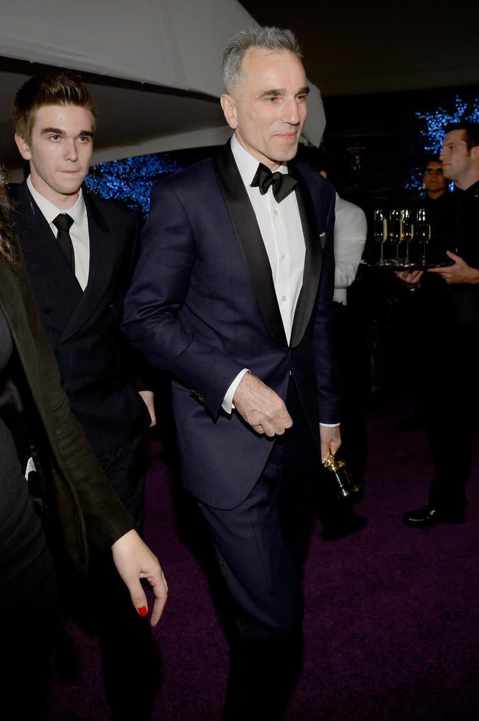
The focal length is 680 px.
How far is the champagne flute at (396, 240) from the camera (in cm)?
397.5
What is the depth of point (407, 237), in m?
3.89
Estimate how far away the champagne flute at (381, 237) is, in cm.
411.3
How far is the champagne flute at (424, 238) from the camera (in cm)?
381.1
